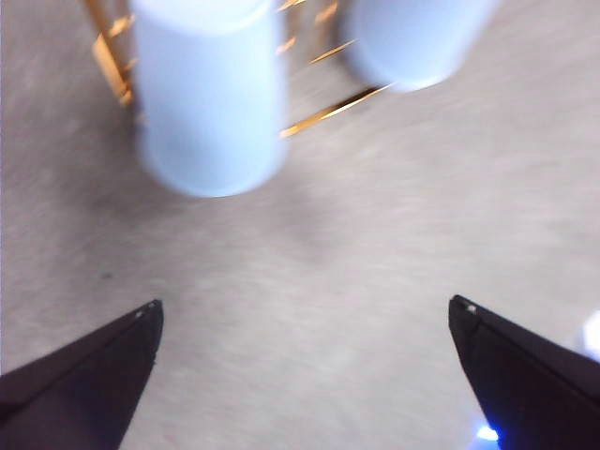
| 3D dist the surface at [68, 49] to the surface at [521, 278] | 0.376 metres. |
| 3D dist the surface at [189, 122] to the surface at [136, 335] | 0.121 metres. |
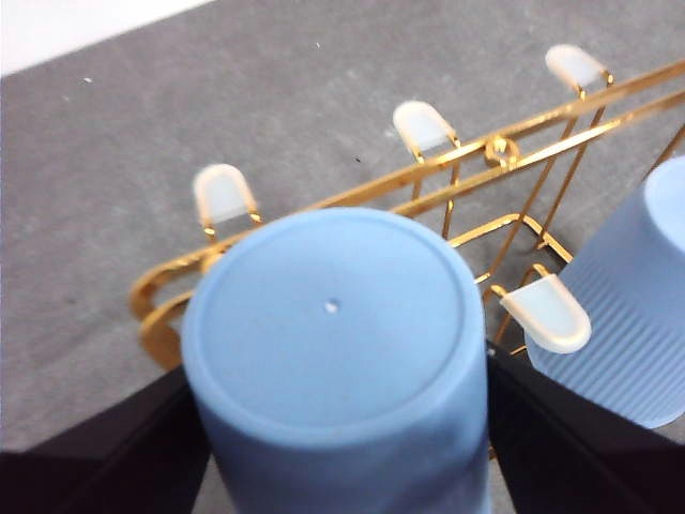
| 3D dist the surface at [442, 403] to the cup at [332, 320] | 0.024 metres. |
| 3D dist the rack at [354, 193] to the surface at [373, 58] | 0.354 metres. |
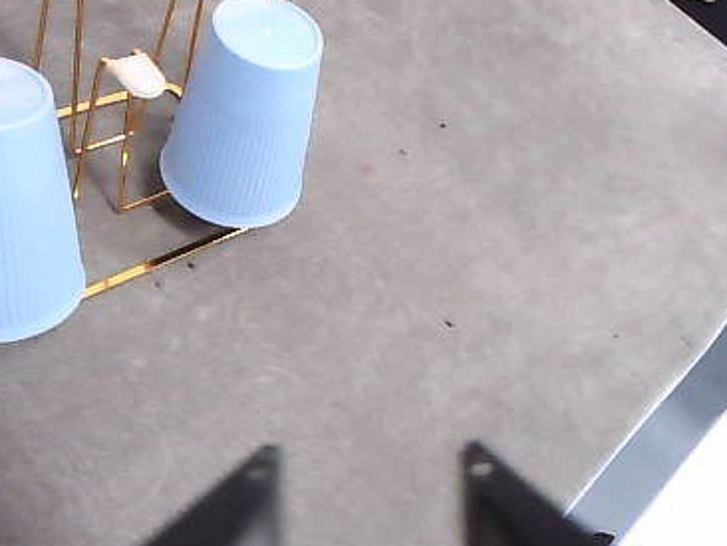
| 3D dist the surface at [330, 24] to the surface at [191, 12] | 0.111 metres. |
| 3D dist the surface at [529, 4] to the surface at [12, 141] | 0.586 metres. |
